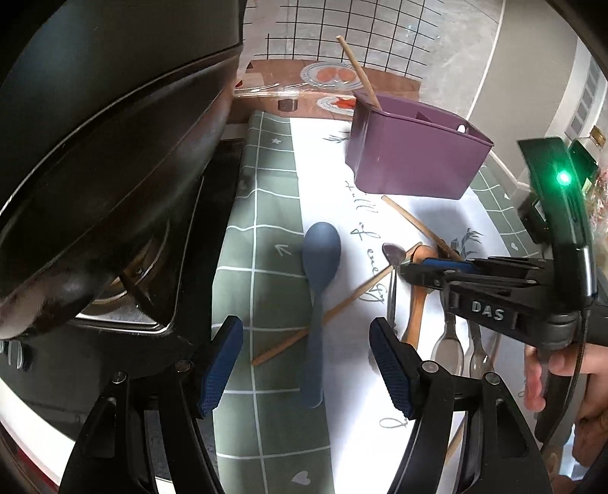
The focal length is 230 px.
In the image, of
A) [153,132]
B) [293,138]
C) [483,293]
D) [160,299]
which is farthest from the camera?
[293,138]

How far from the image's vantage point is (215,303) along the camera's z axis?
0.16 metres

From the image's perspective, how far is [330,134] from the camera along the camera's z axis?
34.2cm

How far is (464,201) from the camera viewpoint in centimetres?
29.2

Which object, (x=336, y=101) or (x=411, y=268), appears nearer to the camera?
(x=411, y=268)

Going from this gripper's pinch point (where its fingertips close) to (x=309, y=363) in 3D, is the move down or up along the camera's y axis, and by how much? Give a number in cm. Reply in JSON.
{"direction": "down", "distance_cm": 4.2}

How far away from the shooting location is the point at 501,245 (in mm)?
251

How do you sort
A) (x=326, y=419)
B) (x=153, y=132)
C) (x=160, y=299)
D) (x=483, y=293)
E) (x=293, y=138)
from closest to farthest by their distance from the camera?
1. (x=153, y=132)
2. (x=483, y=293)
3. (x=326, y=419)
4. (x=160, y=299)
5. (x=293, y=138)

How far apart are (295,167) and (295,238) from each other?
0.367 ft

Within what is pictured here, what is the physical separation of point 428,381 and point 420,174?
9.85 inches

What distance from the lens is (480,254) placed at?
0.780 ft

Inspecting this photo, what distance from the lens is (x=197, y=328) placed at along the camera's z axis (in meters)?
0.17

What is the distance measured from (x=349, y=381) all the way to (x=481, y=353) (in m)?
0.13

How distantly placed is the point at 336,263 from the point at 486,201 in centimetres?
31.1

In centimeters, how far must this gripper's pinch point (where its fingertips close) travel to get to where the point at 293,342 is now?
4.4

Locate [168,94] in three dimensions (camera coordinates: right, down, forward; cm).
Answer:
(-5.0, -6.0, 6.0)

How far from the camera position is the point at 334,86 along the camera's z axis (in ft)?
1.06

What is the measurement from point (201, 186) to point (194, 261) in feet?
0.35

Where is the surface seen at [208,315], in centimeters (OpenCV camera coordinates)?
(-7.7, 4.7, 17.1)

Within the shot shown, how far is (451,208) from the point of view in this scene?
0.28m

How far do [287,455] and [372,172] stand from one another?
0.907 feet

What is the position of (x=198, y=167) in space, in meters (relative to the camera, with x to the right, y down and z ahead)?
(-0.059, -0.050, 0.114)

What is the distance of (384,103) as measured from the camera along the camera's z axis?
23.4cm

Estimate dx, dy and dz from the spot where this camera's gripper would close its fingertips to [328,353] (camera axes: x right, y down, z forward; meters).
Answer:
(0.018, 0.037, 0.032)

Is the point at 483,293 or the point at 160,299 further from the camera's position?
the point at 160,299

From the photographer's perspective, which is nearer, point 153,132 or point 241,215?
point 153,132

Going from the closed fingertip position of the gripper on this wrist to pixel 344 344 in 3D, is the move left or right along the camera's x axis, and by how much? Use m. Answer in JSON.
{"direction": "right", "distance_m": 0.030}
